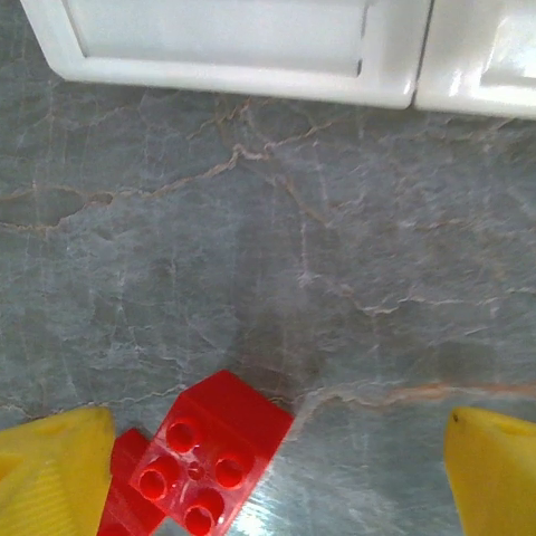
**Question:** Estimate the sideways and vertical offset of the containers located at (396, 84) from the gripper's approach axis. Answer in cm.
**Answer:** 3.2 centimeters right, then 6.5 centimeters up

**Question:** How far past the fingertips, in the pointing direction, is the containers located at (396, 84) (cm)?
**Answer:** 6.1 centimeters

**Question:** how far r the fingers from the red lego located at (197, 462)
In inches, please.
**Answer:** 1.6 inches

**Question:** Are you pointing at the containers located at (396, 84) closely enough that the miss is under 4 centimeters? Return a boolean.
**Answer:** false

